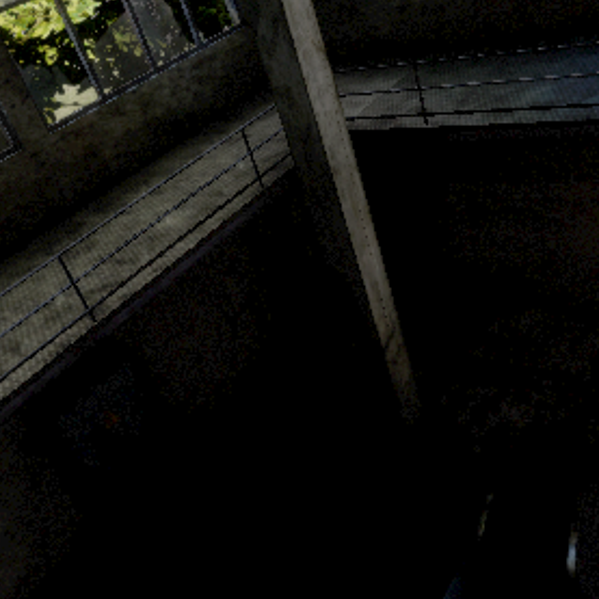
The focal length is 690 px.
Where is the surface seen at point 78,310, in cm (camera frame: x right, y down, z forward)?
(-195, 11, 620)

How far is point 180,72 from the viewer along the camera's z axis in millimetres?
9487

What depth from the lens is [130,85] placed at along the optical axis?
8979 millimetres

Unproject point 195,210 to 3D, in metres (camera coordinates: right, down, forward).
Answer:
(-1.09, -0.92, 7.38)

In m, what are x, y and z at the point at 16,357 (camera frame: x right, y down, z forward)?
(-2.35, 0.50, 5.80)

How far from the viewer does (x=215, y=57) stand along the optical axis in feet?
32.6

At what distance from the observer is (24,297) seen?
22.3 ft

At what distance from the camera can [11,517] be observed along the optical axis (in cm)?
820

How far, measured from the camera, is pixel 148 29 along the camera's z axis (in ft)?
63.3

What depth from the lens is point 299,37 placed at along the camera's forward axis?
675 cm

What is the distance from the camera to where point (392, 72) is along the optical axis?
31.2 ft

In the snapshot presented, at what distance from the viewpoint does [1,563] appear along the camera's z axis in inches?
321
